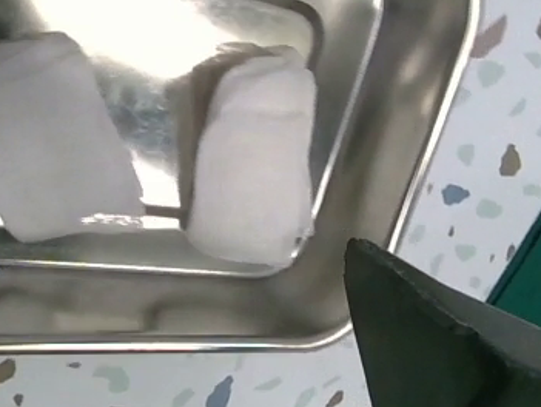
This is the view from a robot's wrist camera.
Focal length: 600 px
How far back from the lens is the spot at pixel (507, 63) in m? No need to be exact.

Approximately 0.30 m

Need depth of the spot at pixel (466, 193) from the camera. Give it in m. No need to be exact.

Approximately 0.32 m

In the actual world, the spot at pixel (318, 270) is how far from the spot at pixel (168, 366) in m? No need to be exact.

Approximately 0.08 m

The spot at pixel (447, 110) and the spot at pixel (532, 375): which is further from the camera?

The spot at pixel (447, 110)

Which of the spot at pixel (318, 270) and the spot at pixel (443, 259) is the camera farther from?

The spot at pixel (443, 259)

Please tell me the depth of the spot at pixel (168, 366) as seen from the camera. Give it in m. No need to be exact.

Approximately 0.27 m

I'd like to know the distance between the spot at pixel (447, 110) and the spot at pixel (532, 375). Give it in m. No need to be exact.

Approximately 0.16 m

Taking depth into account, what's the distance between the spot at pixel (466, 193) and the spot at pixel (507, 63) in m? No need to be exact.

Approximately 0.07 m

